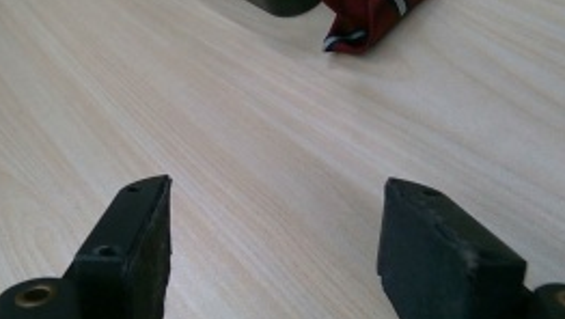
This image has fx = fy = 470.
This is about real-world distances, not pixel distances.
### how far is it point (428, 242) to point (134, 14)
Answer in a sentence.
A string stretched from point (428, 242) to point (134, 14) would measure 232 mm.

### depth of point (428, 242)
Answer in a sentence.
The distance between the lens and point (428, 242) is 84 mm.

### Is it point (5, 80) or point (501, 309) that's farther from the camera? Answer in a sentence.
Between point (5, 80) and point (501, 309), the object deeper in the scene is point (5, 80).

